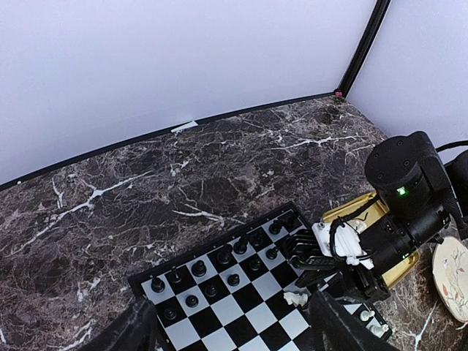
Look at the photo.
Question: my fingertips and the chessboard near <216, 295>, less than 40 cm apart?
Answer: yes

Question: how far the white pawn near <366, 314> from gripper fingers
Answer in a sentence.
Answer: From the fingertips, the distance to the white pawn near <366, 314> comes to 31.6 cm.

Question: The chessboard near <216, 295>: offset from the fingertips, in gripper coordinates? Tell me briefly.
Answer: Go 1.7 cm left, 16.9 cm down and 14.3 cm forward.

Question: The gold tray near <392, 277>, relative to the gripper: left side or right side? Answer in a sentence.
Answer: Compared with the jaws, the gold tray near <392, 277> is off to the right.

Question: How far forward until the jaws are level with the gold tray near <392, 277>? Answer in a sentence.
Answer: In the gripper's forward direction, the gap from the tips to the gold tray near <392, 277> measures 18.9 cm.

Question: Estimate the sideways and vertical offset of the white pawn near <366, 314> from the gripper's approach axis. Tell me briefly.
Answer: Move 19.9 cm right and 21.4 cm down.

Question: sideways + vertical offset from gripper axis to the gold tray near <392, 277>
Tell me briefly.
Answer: Move the gripper 28.6 cm right and 21.9 cm down.

